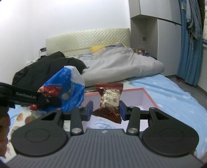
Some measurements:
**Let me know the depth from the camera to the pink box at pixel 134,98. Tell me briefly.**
Close to 49 centimeters.

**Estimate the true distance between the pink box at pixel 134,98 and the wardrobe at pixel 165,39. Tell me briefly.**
Straight line: 167 centimeters.

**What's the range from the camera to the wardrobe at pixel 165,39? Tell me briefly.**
I'd say 147 centimeters.

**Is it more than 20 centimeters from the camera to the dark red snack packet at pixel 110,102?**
nope

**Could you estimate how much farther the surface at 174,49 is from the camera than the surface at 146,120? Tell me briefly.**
119 centimeters, approximately.

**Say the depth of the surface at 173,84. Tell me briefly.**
Its depth is about 68 centimeters.

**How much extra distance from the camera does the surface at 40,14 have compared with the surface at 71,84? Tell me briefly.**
by 121 centimeters

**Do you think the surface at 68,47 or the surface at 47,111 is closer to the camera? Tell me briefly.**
The surface at 47,111 is the nearer one.

